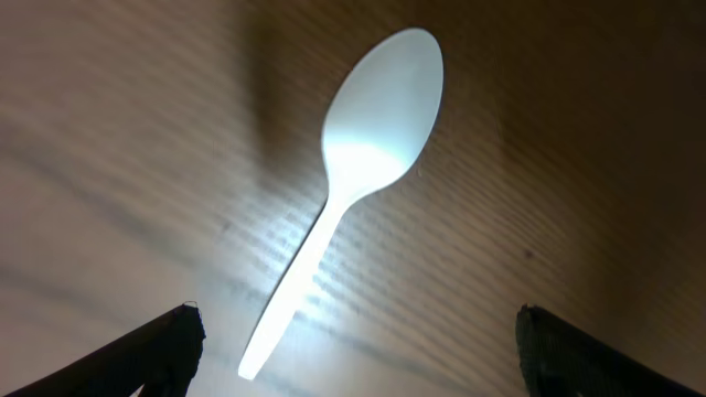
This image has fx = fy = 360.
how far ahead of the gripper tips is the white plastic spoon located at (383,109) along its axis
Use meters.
0.062m.
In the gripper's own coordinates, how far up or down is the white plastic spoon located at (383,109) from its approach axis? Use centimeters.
Up 4.4cm.
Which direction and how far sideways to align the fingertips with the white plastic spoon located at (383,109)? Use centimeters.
Right 1.1cm.
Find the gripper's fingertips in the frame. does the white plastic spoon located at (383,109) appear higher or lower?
Higher.
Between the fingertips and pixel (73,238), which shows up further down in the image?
The fingertips.
